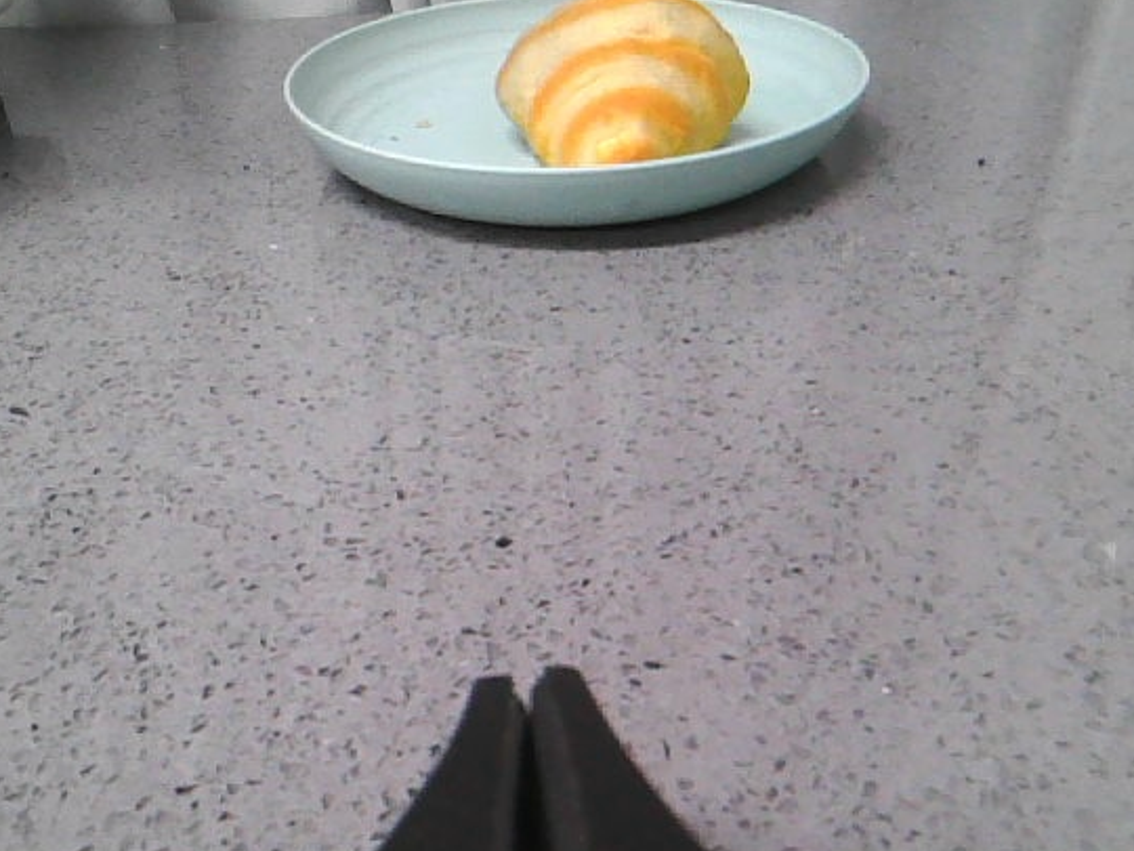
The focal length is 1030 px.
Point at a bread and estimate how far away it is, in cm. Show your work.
Position in the image: (628, 76)
Opposite edges: (496, 90), (742, 59)
Apparent size = sqrt((742 - 496)^2 + (90 - 59)^2) = 248 px
True size: about 8.3 cm
Depth = focal length * true size / apparent size = 1030 * 8.3 / 248 = 34.5 cm
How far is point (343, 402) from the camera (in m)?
0.247
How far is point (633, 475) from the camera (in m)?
0.220
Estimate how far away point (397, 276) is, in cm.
29.9
